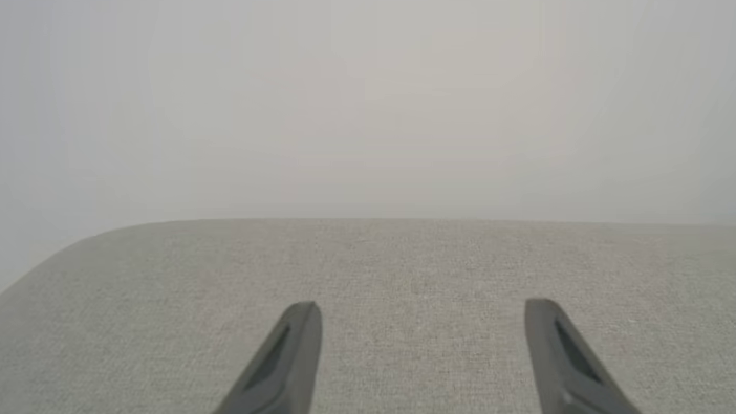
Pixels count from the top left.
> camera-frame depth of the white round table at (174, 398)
I can't answer that: there isn't a white round table in the photo.
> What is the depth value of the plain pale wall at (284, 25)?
58.4 cm.
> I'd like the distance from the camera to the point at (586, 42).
55.7 cm.
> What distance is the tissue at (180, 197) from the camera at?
I can't spot any tissue.
